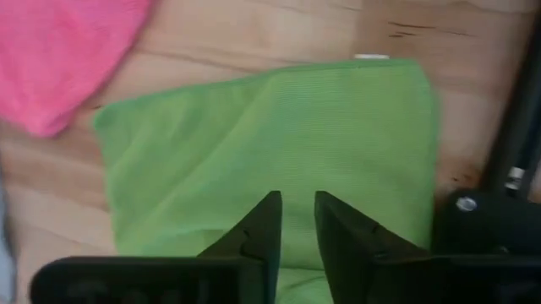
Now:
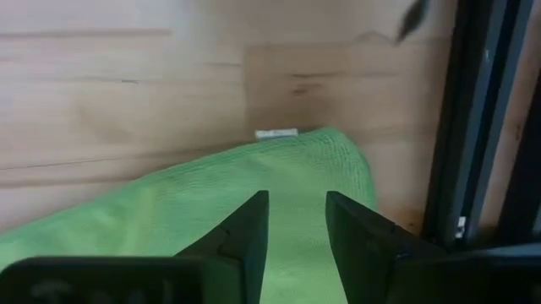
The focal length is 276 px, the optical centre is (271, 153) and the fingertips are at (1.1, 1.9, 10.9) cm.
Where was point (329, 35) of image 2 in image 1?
out of view
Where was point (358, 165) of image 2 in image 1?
[427, 94]
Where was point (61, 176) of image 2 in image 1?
[220, 60]
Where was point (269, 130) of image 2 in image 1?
[367, 54]
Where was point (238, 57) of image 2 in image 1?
[359, 5]
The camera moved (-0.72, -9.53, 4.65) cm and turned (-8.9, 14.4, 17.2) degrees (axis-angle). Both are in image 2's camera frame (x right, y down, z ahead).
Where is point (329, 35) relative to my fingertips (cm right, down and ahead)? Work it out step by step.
Same point in image 1: out of view, so can't triangulate
Depth by eye ≈ 13.3 cm
Right of the camera = (x - centre x) · depth / focal length = (329 - 271) · 13.3 / 276 = 2.8 cm
Down from the camera = (y - centre y) · depth / focal length = (35 - 153) · 13.3 / 276 = -5.7 cm
Offset = (right, down, depth) - fingertips = (2.8, -5.7, 13.3) - (1.1, 1.9, 10.9) = (1.7, -7.6, 2.4) cm
Would the fingertips close on that exact spot? no
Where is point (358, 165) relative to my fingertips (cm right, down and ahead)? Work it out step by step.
Same point in image 1: (427, 94)
Lens distortion: small
With the camera's turn undone = (427, 94) rotated by (8.9, -14.4, -17.2) degrees = (323, 23)
Disparity in y = 23 - 165 = -142 px
Pixels from centre = 23 - 153 = -130 px
Depth = (focal length · move down - pixels from centre · move ahead) / disparity = (276 · (-9.53) - (-130) · 4.65) / (-142) = (-2630.28 - (-604.5)) / (-142) = -2025.78 / (-142) = 14.3 cm
Right of the camera = (x - centre x) · depth / focal length = (358 - 271) · 14.3 / 276 = 4.5 cm
Down from the camera = (y - centre y) · depth / focal length = (165 - 153) · 14.3 / 276 = 0.6 cm
Offset = (right, down, depth) - fingertips = (4.5, 0.6, 14.3) - (1.1, 1.9, 10.9) = (3.4, -1.3, 3.4) cm
Would the fingertips close on that exact spot? no
